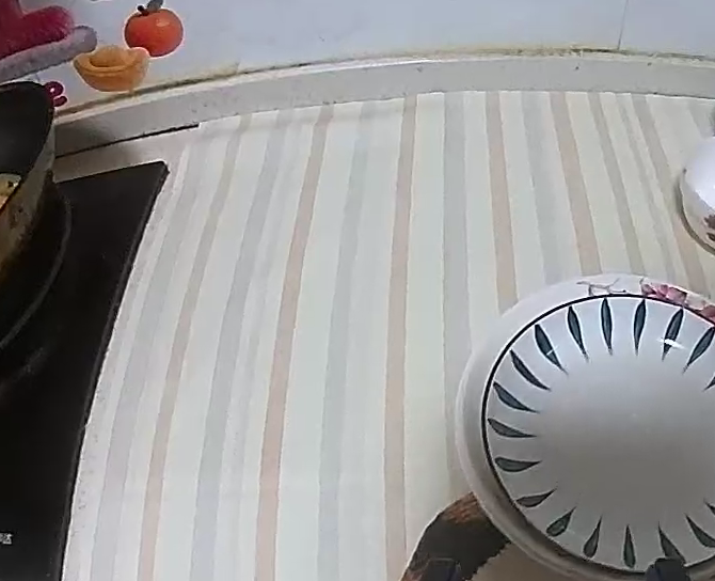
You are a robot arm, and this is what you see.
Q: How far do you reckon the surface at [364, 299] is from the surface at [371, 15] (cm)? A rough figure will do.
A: I'd say 30 centimetres.
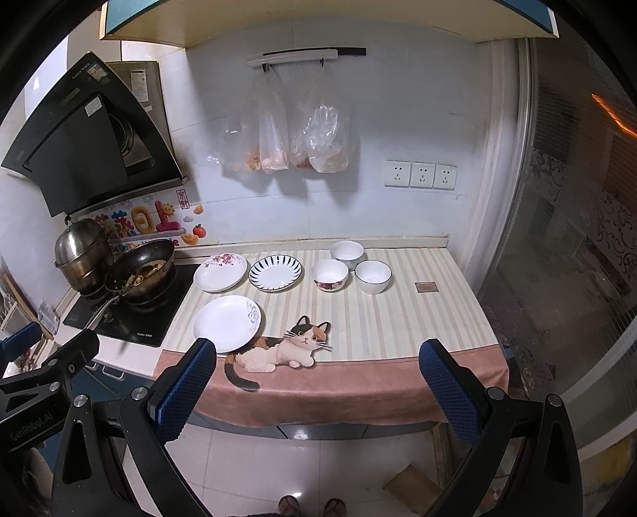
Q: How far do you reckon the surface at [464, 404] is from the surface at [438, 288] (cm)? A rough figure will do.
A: I'd say 79 centimetres.
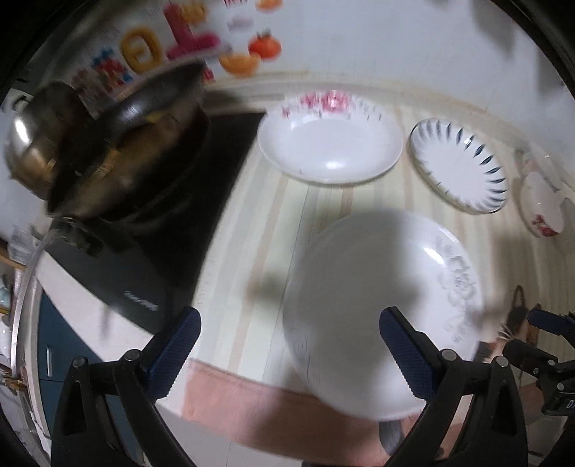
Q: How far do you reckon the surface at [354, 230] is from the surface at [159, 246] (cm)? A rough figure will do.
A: I'd say 28 centimetres.
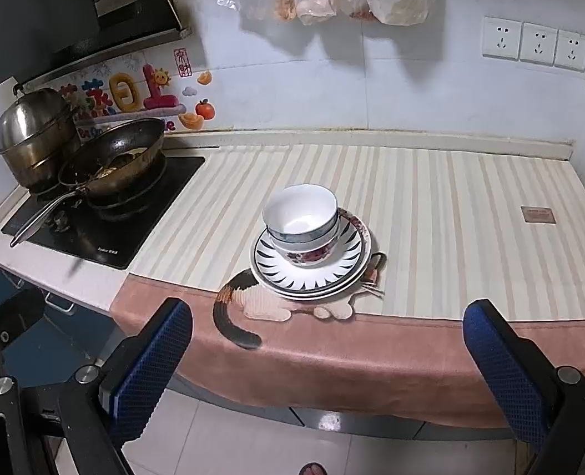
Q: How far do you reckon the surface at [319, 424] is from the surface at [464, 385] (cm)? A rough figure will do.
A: I'd say 70 centimetres.
